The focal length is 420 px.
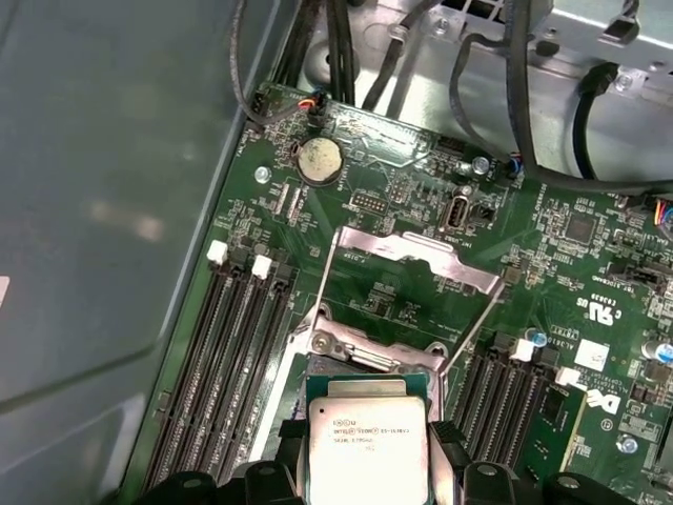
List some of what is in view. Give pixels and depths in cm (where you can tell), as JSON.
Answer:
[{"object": "cpu cover", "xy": [415, 257]}, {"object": "green motherboard", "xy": [589, 243], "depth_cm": 18.8}]

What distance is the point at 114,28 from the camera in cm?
10.1

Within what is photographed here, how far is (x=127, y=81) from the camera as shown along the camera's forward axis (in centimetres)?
11.3

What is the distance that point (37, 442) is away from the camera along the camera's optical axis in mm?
126

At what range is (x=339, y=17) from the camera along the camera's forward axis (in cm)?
20.2

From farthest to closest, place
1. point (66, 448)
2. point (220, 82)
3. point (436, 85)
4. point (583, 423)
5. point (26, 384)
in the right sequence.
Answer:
1. point (436, 85)
2. point (583, 423)
3. point (220, 82)
4. point (66, 448)
5. point (26, 384)

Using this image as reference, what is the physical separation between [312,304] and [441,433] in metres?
0.081

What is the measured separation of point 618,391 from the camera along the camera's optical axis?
0.185 metres

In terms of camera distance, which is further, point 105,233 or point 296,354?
point 296,354

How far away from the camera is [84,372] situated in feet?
0.450

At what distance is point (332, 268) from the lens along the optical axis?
192 millimetres

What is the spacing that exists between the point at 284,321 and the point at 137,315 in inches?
2.45

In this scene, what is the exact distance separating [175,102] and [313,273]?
91 millimetres

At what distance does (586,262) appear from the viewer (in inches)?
7.39

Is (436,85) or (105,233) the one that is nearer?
(105,233)

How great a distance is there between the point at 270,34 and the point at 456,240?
0.424 ft

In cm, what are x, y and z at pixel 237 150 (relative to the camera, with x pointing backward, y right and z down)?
(-19.7, -4.6, -5.1)

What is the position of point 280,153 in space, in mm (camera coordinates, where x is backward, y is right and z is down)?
(-195, -26, -50)
